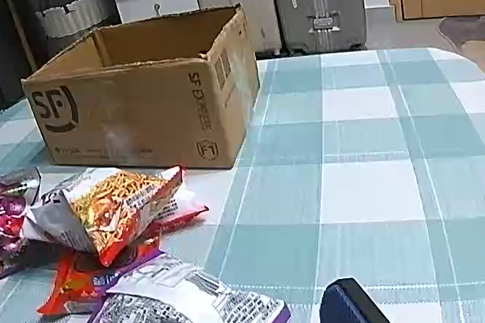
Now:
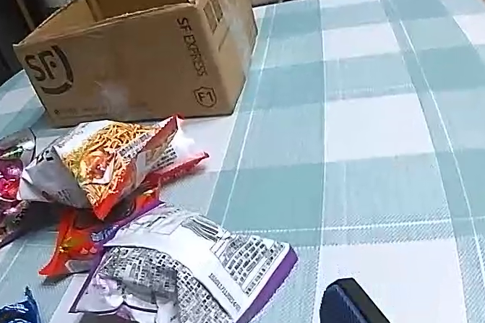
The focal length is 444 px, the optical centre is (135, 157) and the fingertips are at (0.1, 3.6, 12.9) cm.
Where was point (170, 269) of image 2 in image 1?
[174, 320]
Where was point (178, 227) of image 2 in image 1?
[181, 281]
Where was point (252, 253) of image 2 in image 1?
[250, 309]
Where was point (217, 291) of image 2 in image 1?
out of view
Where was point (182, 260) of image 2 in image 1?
[185, 313]
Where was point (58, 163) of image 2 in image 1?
[65, 207]
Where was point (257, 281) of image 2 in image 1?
out of view
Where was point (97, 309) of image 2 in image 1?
out of view
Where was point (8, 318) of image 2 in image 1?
out of view
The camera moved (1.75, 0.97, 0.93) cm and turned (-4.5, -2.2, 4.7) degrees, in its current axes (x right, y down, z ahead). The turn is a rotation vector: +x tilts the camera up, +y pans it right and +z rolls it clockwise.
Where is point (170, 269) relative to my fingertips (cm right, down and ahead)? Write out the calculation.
Same point in image 1: (174, 320)
Lens distortion: small
Without the rotation = (174, 320) rotated by (4.5, 2.2, -4.7) degrees = (202, 278)
Disparity in x = 202 − 170 = 32 px
Pixels from centre = 202 − 135 = 67 px
Depth = (focal length × move right − pixels from centre × move ahead) / disparity = (444 × 1.75 − 67 × 0.93) / 32 = (777 − 62.31) / 32 = 714.69 / 32 = 22.3 cm
Right of the camera ≈ 1.8 cm
Down from the camera ≈ 5.8 cm
Offset = (right, down, depth) − fingertips = (1.8, 5.8, 22.3) − (0.1, 3.6, 12.9) = (1.7, 2.2, 9.4) cm
Between the fingers? no
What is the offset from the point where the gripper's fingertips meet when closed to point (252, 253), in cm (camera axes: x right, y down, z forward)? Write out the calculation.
Same point in image 1: (250, 309)
Lens distortion: too large to triangulate
Estimated depth ≈ 23.4 cm
Right of the camera ≈ 6.4 cm
Down from the camera ≈ 5.3 cm
Offset = (right, down, depth) − fingertips = (6.4, 5.3, 23.4) − (0.1, 3.6, 12.9) = (6.3, 1.7, 10.5) cm
Between the fingers? no
